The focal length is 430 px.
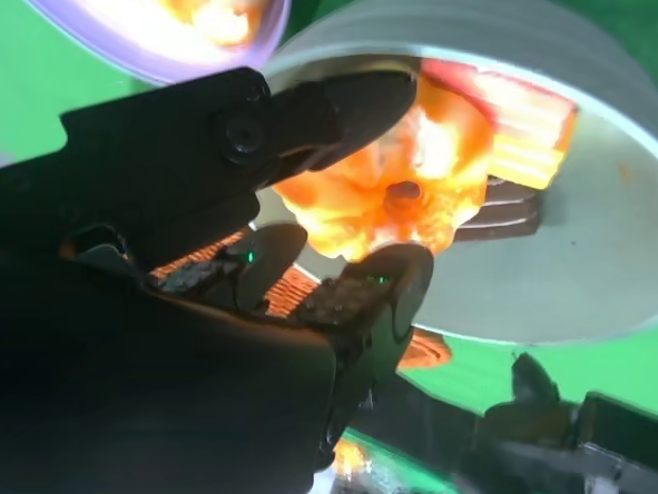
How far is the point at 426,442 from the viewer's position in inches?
37.68

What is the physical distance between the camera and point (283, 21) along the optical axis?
0.696ft

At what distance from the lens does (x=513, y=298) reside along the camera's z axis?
10.00 inches

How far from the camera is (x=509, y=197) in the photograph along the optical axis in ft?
0.804

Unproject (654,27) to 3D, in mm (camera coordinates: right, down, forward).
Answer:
(133, -90, 171)

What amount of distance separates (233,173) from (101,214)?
2.4 centimetres

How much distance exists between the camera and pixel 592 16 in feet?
0.574

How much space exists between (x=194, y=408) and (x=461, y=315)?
0.233 metres

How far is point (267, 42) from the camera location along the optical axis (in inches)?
8.97

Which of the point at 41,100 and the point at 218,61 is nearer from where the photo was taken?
the point at 218,61

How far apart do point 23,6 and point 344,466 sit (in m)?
1.011

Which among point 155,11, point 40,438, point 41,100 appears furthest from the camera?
point 41,100

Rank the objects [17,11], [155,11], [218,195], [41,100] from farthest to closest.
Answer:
[41,100]
[17,11]
[155,11]
[218,195]

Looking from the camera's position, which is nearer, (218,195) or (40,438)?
(40,438)

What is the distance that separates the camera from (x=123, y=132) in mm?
70

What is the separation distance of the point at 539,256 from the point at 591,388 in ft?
1.102

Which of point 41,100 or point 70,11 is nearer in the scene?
point 70,11

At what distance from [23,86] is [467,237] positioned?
1.325 feet

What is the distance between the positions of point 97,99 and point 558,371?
0.539 metres

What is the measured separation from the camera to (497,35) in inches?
4.57

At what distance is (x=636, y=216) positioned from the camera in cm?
19.7

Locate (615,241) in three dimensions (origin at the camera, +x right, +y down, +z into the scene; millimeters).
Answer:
(142, -3, 210)

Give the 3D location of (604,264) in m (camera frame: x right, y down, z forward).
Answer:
(0.140, 0.009, 0.215)
